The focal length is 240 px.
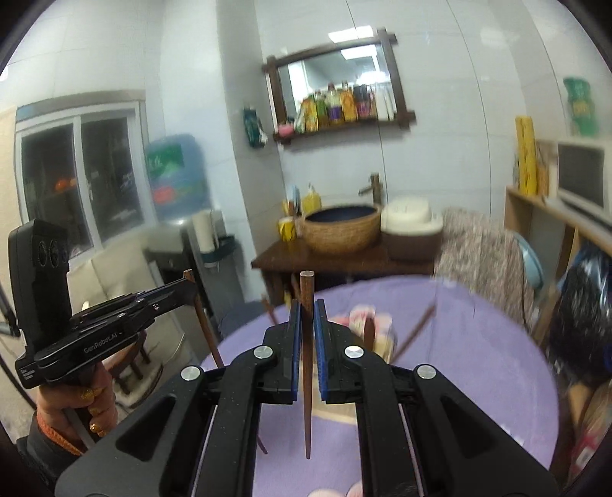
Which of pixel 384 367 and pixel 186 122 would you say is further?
pixel 186 122

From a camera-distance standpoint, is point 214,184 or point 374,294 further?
point 214,184

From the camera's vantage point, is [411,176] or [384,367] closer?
[384,367]

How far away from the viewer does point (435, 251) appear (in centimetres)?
73.8

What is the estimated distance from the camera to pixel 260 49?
1.041 meters

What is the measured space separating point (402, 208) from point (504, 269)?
45.9 centimetres

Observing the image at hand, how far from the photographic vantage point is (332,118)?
40.41 inches

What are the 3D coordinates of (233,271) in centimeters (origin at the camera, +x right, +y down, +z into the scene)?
(-38.1, 13.1, 118.4)

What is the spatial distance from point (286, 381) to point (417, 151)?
120.8 centimetres

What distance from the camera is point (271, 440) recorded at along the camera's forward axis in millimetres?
286

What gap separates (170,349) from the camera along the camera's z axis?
1.084m

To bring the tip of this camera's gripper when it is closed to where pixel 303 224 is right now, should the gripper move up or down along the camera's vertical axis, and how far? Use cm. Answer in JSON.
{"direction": "up", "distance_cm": 12.9}

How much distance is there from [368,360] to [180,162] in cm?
106.2

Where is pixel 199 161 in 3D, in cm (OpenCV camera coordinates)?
(-51.2, -40.7, 98.5)

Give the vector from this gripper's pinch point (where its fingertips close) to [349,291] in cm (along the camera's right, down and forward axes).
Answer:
(11.9, 9.0, 52.4)

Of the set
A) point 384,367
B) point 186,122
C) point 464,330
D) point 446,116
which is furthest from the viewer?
point 186,122

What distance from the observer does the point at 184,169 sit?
35.12 inches

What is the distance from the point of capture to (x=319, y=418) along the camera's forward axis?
0.320 m

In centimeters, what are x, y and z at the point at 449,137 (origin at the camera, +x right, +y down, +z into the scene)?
(70.2, -53.8, 91.2)

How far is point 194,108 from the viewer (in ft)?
3.013

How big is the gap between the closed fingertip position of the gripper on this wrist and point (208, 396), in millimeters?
78

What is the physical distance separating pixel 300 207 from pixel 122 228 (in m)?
0.992

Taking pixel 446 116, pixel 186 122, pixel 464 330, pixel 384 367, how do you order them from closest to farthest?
1. pixel 384 367
2. pixel 464 330
3. pixel 446 116
4. pixel 186 122

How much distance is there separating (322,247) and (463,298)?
574 millimetres

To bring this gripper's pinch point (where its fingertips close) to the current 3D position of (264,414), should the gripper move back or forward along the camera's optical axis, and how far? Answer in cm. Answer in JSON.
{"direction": "forward", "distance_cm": 20.9}

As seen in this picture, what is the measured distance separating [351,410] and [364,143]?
1.138m

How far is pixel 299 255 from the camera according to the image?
1.035 m
